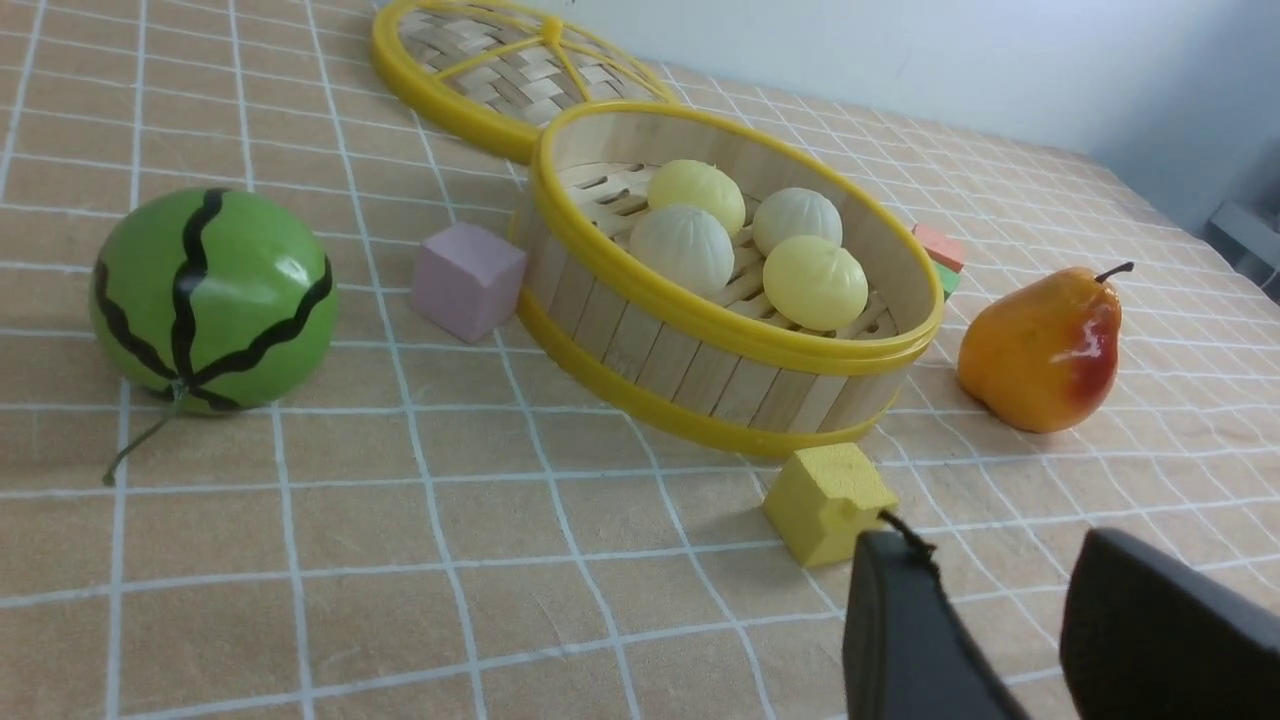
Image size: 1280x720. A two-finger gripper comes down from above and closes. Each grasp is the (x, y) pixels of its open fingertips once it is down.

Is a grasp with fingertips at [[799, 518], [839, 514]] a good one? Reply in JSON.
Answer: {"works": false, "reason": "too_narrow"}

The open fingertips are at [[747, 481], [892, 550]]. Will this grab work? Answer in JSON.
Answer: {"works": true}

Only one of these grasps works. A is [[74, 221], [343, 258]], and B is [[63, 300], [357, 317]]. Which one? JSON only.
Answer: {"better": "B", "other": "slips"}

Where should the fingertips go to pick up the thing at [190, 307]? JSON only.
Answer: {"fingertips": [[59, 286], [362, 320]]}

